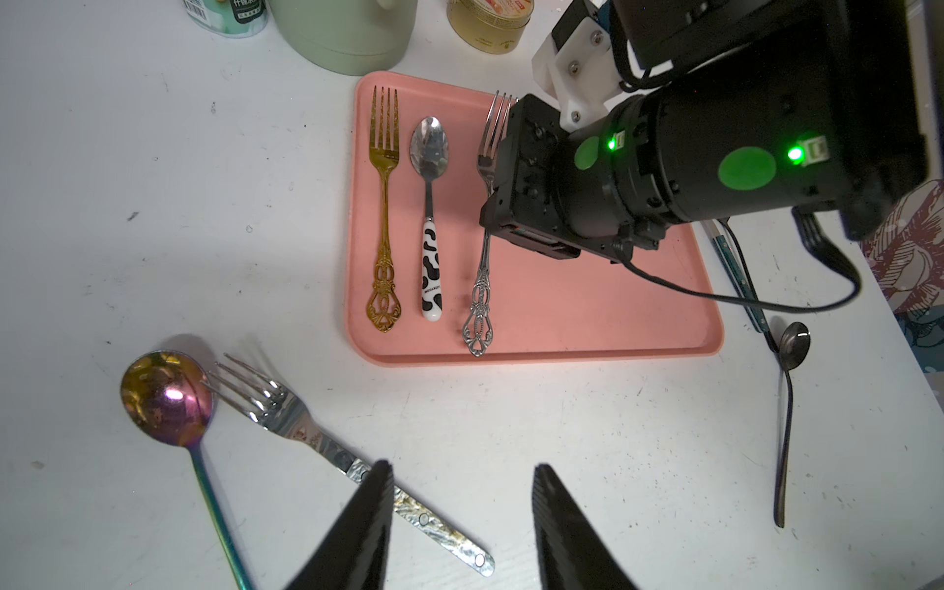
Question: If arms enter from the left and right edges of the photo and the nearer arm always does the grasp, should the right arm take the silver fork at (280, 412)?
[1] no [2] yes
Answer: [1] no

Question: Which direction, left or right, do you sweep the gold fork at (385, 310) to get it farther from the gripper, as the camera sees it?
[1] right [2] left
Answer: [2] left

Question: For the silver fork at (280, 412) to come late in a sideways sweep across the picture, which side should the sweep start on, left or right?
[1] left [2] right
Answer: [2] right

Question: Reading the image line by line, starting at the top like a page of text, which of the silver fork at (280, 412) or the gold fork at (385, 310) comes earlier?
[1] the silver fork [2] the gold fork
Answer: [2] the gold fork

